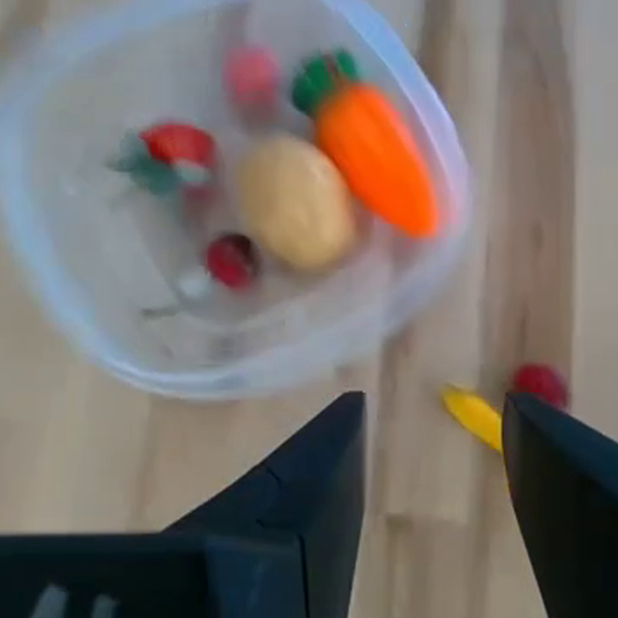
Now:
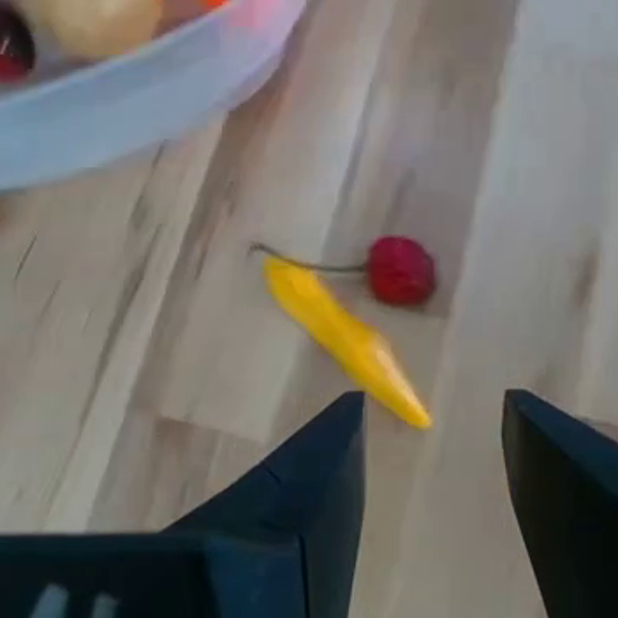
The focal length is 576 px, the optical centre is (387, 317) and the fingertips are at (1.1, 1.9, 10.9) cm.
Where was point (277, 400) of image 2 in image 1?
[466, 490]
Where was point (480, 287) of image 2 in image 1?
[587, 388]
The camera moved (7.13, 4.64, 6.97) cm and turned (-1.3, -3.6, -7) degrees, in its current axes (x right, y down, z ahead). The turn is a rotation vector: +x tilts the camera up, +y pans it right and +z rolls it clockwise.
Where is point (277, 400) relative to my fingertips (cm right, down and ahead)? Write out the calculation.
Same point in image 1: (466, 490)
Lens distortion: small
Corrected for the turn = (466, 490) rotated by (1.3, 3.6, 7) degrees = (481, 488)
Disparity in x = 481 - 277 = 204 px
Pixels from centre = 481 - 387 = 94 px
Depth = (focal length * move right - pixels from centre * move ahead) / disparity = (576 * 7.13 - 94 * 6.97) / 204 = (4106.88 - 655.18) / 204 = 3451.7 / 204 = 16.9 cm
Right of the camera = (x - centre x) * depth / focal length = (277 - 387) * 16.9 / 576 = -3.2 cm
Down from the camera = (y - centre y) * depth / focal length = (400 - 317) * 16.9 / 576 = 2.4 cm
Offset = (right, down, depth) - fingertips = (-3.2, 2.4, 16.9) - (1.1, 1.9, 10.9) = (-4.3, 0.5, 6.0) cm
Would closing now pinch that exact spot? no
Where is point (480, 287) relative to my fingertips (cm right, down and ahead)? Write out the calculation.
Same point in image 1: (587, 388)
Lens distortion: small
Corrected for the turn = (587, 388) rotated by (1.3, 3.6, 7) degrees = (618, 403)
Disparity in x = 618 - 480 = 138 px
Pixels from centre = 618 - 387 = 231 px
Depth = (focal length * move right - pixels from centre * move ahead) / disparity = (576 * 7.13 - 231 * 6.97) / 138 = (4106.88 - 1610.07) / 138 = 2496.81 / 138 = 18.1 cm
Right of the camera = (x - centre x) * depth / focal length = (480 - 387) * 18.1 / 576 = 2.9 cm
Down from the camera = (y - centre y) * depth / focal length = (287 - 317) * 18.1 / 576 = -0.9 cm
Offset = (right, down, depth) - fingertips = (2.9, -0.9, 18.1) - (1.1, 1.9, 10.9) = (1.8, -2.8, 7.2) cm
Would closing now pinch that exact spot? no
